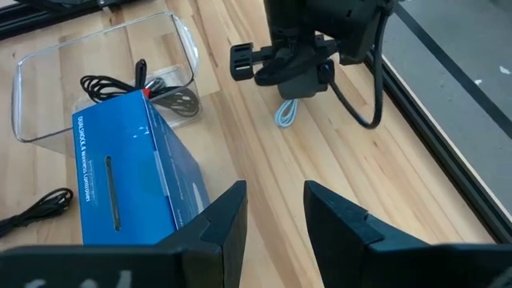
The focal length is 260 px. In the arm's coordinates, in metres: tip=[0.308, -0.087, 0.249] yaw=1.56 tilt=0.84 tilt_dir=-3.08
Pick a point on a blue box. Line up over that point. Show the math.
Blue box: pixel (142, 193)
Spot straight below the gripper: (278, 250)
Gap right in the picture ≈ -0.097 m
Gap up in the picture ≈ 0.022 m
Picture right, in the arm's axes = (cos(yaw), sin(yaw)) = (cos(1.56), sin(1.56)) = (0.011, 1.000)
Picture up, in the arm's axes = (-sin(yaw), cos(yaw)) = (-1.000, 0.011)
Move = gap right * picture right + gap up * picture up = -0.097 * (0.011, 1.000) + 0.022 * (-1.000, 0.011) = (-0.023, -0.097) m
Target = tip + move = (0.308, -0.087) + (-0.023, -0.097) = (0.285, -0.184) m
Length of the move = sqrt((-0.023)^2 + (-0.097)^2) = 0.100 m
Lined up already (within 0.02 m)? 0.100 >= 0.02, so no
